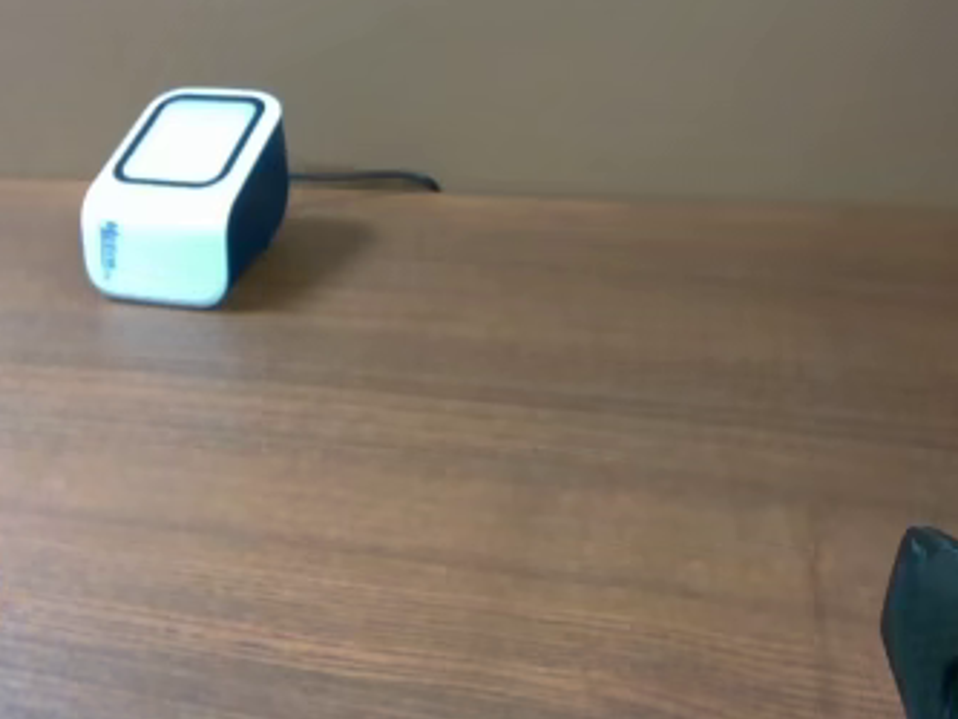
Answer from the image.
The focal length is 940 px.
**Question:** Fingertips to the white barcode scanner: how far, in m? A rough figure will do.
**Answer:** 0.43 m

